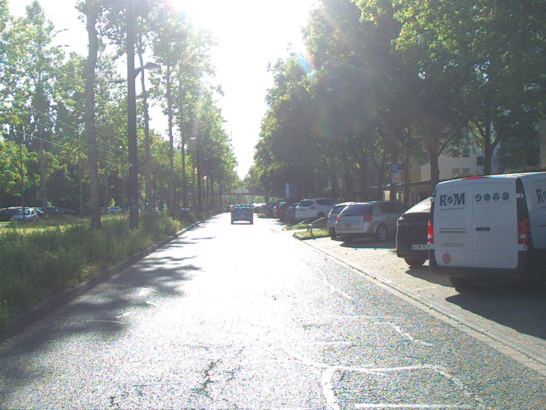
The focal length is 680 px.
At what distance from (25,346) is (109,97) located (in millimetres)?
72548

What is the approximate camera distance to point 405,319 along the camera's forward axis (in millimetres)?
9232

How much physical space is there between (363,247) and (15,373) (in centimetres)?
1769

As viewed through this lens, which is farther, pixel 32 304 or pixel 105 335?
pixel 32 304

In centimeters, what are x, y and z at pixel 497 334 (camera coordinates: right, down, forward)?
(260, 143, 798)

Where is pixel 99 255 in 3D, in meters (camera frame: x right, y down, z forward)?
(-3.87, 1.07, 14.89)

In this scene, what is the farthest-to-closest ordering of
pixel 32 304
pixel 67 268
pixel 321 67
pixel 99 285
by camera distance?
pixel 321 67
pixel 99 285
pixel 67 268
pixel 32 304

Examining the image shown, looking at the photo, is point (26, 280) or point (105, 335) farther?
point (26, 280)

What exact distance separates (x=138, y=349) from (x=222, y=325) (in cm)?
163

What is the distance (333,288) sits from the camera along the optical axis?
41.5 feet

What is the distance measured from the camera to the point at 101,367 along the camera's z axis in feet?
20.9

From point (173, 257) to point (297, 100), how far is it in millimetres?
35755

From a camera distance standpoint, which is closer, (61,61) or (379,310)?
(379,310)

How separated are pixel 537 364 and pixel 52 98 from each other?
51612mm

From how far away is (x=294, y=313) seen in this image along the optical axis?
9543 mm

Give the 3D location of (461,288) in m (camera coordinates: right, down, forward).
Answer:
(3.30, 1.39, 11.98)

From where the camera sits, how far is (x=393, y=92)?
137ft

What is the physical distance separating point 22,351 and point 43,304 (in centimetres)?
242

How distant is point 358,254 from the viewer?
20165 mm

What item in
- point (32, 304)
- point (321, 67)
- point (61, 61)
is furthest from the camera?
point (61, 61)

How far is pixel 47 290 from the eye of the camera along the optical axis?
33.5 feet

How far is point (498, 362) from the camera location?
22.1 ft

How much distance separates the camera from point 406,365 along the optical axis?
653cm
